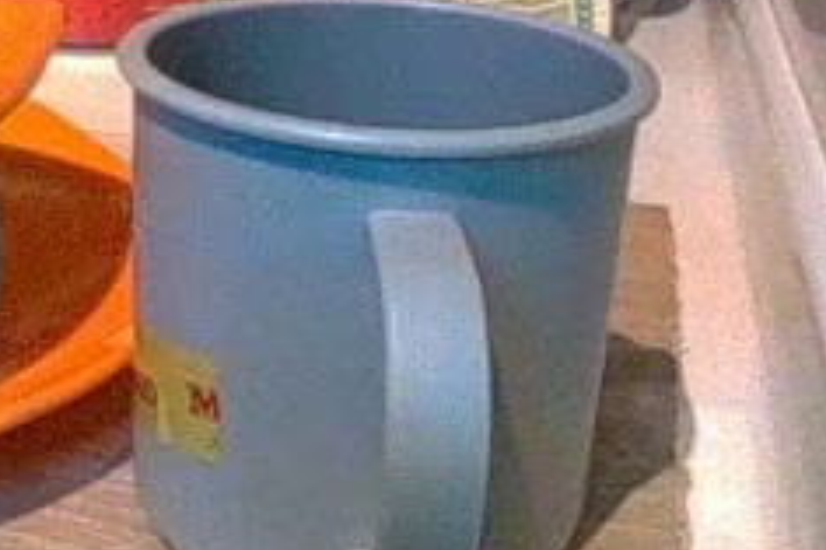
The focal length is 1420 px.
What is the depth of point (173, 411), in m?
0.202
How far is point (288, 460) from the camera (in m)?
0.190
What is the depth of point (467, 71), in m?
0.248
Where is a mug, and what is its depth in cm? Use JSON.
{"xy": [376, 296], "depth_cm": 17.9}
